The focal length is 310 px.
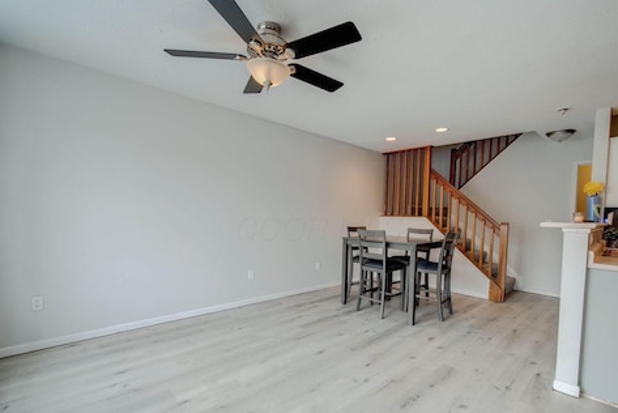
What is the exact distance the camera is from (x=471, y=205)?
15.2 feet

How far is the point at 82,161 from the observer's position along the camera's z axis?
9.12 ft

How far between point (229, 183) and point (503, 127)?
11.7ft

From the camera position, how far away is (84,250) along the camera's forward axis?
276 cm

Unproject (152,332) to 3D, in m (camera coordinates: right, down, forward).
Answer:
(-1.49, 1.21, 2.91)

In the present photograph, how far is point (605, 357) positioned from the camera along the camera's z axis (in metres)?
1.86

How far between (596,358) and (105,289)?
387 cm

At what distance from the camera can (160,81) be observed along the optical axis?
304 centimetres

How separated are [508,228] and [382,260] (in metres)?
2.43

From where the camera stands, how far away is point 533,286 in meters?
4.64

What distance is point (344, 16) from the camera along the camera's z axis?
1.93 meters

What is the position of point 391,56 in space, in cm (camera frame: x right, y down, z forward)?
(62, -110, 238)

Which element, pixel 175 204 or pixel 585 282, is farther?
pixel 175 204

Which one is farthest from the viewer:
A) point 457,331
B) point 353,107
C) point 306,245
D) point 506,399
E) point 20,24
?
point 306,245

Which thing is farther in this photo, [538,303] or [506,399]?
[538,303]

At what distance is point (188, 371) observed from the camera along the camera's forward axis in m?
2.20

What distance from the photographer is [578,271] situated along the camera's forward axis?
1.97m

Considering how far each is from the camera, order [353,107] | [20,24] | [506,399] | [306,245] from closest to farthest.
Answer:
[506,399], [20,24], [353,107], [306,245]

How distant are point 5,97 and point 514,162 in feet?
20.0

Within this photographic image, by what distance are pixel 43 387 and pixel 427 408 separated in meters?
2.46

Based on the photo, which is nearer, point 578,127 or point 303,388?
point 303,388

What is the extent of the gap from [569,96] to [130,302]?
183 inches

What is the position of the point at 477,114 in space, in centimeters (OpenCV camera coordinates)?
(194, -104, 358)
